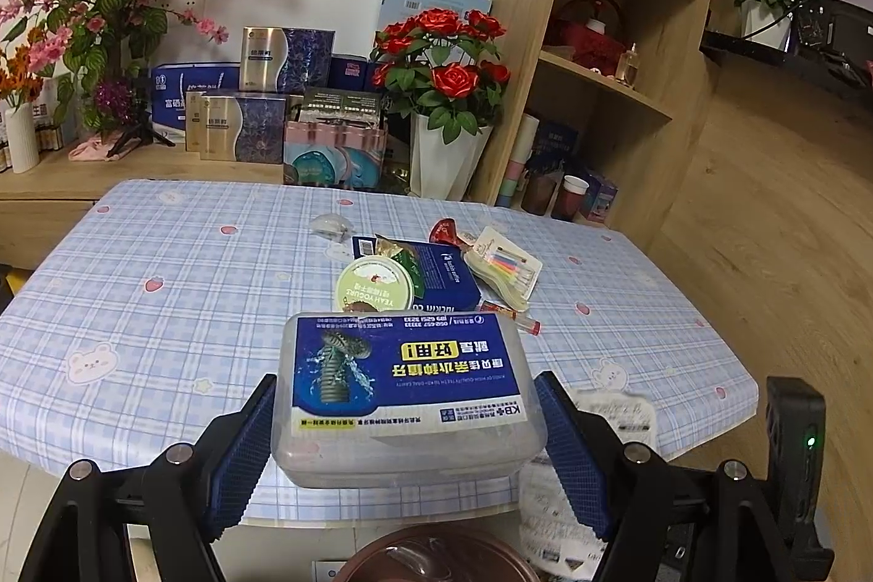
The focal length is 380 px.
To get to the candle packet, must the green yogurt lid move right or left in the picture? right
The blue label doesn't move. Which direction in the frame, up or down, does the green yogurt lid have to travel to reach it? down
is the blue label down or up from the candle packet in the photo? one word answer down
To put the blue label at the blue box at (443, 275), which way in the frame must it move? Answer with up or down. up
